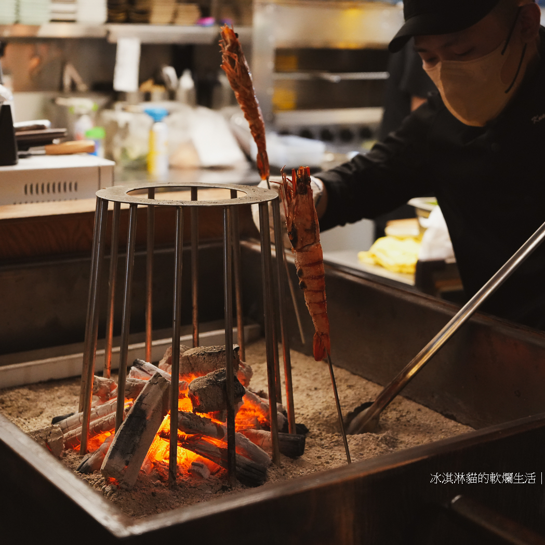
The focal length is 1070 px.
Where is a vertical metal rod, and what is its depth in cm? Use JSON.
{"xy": [176, 351], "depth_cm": 110.4}
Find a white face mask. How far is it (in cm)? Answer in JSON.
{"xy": [477, 84], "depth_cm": 150.2}
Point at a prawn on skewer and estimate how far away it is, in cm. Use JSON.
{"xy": [306, 252], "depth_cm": 110.0}
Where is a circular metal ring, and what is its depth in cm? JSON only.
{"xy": [130, 199], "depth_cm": 109.6}
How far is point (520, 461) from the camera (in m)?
1.057
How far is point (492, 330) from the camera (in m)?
1.352
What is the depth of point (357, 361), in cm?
156.5
